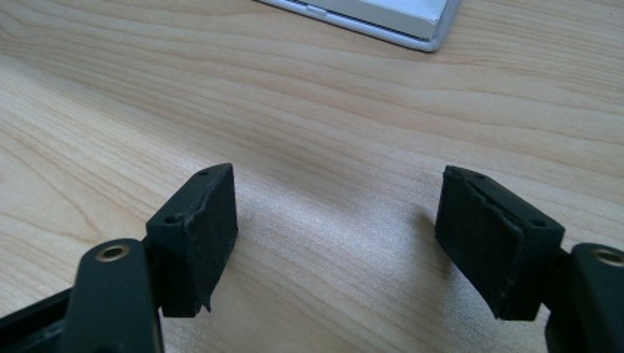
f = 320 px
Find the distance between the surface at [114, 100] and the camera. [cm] 13.1cm.
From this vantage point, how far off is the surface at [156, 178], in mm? 114mm.
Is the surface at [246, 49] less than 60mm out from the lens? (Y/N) N.
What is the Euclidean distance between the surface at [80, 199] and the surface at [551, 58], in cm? 20.2cm.
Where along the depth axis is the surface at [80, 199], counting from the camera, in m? 0.110m.
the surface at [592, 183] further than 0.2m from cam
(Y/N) N.
